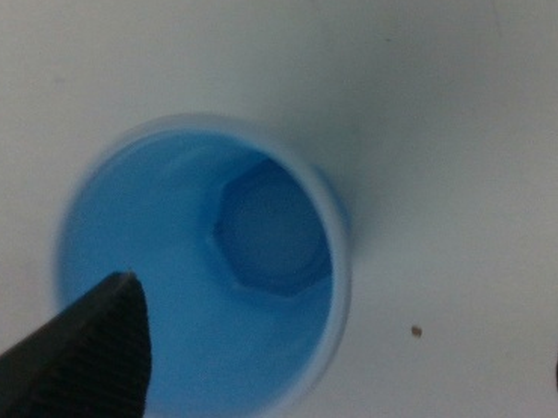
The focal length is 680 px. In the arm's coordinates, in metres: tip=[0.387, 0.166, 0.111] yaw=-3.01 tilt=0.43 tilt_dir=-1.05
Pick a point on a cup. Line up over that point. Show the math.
Cup: at (211, 270)
Where the gripper would land: (389, 264)
Error right in the image ≈ -0.058 m
Error up in the image ≈ -0.003 m
Image right, in the arm's axes = (cos(yaw), sin(yaw)) = (cos(-3.01), sin(-3.01)) = (-0.991, -0.131)
Image up, in the arm's axes = (-sin(yaw), cos(yaw)) = (0.131, -0.991)
Move = error right × image right + error up × image up = -0.058 × (-0.991, -0.131) + (-0.003) × (0.131, -0.991) = (0.057, 0.011) m
Target = tip + move = (0.387, 0.166) + (0.057, 0.011) = (0.444, 0.177) m
Distance to move = √(0.057² + 0.011²) = 0.058 m
Lined up before moving (within 0.02 m)? 0.058 ≥ 0.02, so no
